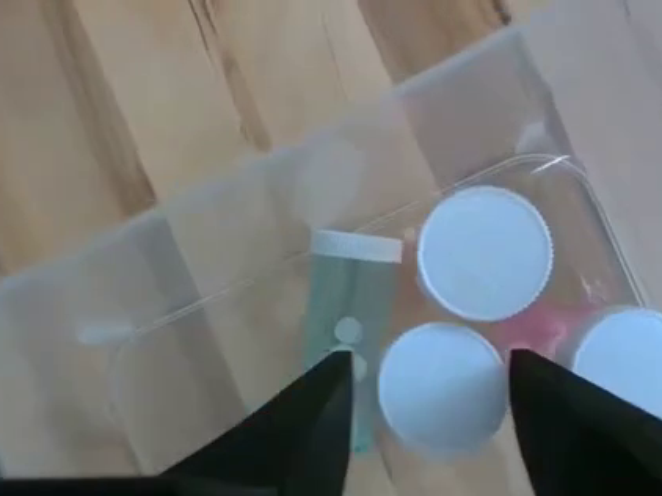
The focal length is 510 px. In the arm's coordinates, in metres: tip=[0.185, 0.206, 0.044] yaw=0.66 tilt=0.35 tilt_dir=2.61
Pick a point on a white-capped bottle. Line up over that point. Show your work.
White-capped bottle: at (438, 390)
Going straight down, the gripper lands at: (439, 370)
Gap right in the image ≈ 0.000 m
Gap up in the image ≈ -0.001 m
Image right, in the arm's axes = (cos(yaw), sin(yaw)) = (cos(0.66), sin(0.66)) = (0.790, 0.613)
Image up, in the arm's axes = (-sin(yaw), cos(yaw)) = (-0.613, 0.790)
Move = gap right × image right + gap up × image up = 0.000 × (0.790, 0.613) + (-0.001) × (-0.613, 0.790) = (0.001, -0.001) m
New position = tip + move = (0.185, 0.206) + (0.001, -0.001) = (0.186, 0.205) m
Length of the move = √(0.001² + (-0.001)²) = 0.001 m
Lined up to begin with (within 0.02 m)? 0.001 < 0.02, so yes
